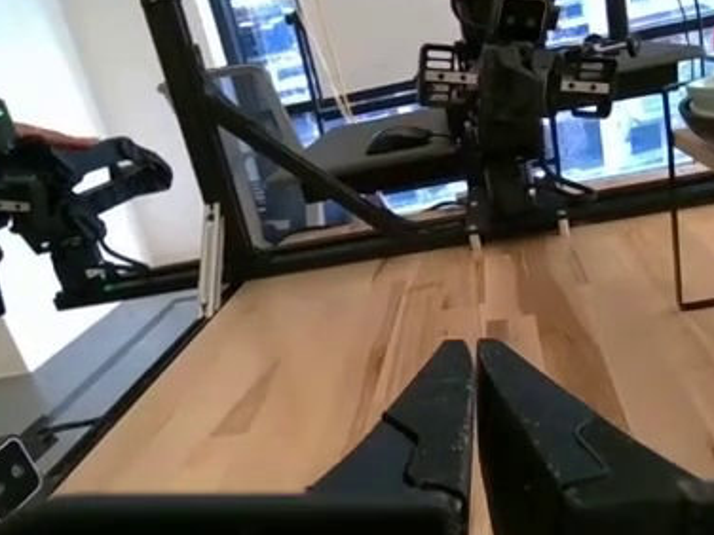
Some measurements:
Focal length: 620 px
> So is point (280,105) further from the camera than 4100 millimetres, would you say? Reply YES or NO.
NO
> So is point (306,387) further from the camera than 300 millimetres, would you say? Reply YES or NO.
YES
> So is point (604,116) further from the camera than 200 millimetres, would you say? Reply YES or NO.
YES
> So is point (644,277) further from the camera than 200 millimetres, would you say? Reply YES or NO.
YES
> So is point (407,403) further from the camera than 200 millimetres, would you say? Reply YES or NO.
NO
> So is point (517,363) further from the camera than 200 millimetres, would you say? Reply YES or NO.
NO
